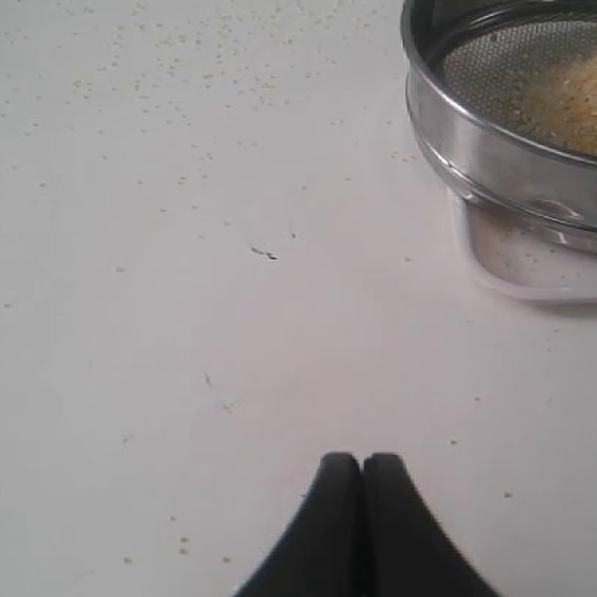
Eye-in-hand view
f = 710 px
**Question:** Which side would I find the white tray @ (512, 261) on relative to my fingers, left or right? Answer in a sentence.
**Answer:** For alignment with the white tray @ (512, 261), the direction of travel is right.

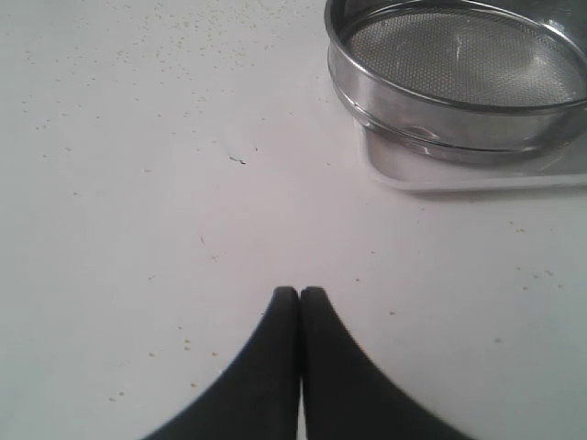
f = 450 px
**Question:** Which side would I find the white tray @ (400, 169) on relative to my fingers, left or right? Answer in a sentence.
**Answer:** For alignment with the white tray @ (400, 169), the direction of travel is right.

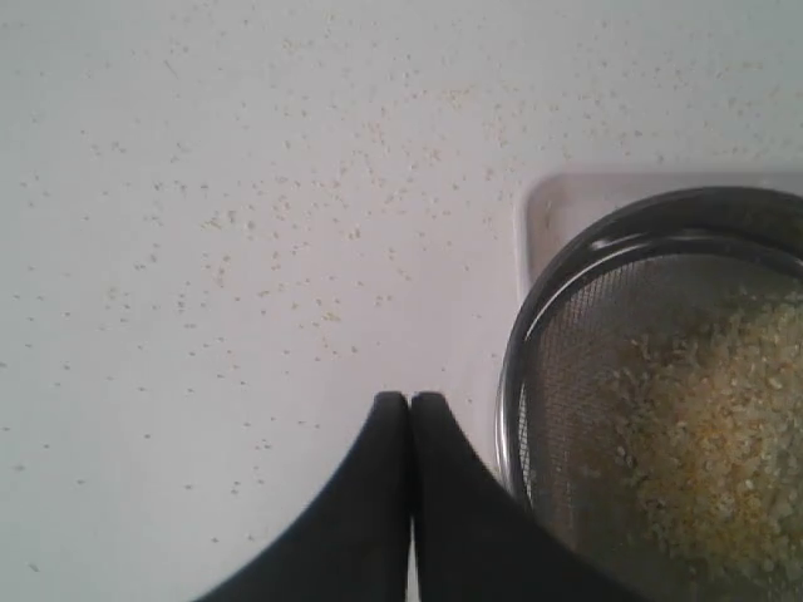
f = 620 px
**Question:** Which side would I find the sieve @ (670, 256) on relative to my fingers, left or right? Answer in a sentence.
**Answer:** For alignment with the sieve @ (670, 256), the direction of travel is right.

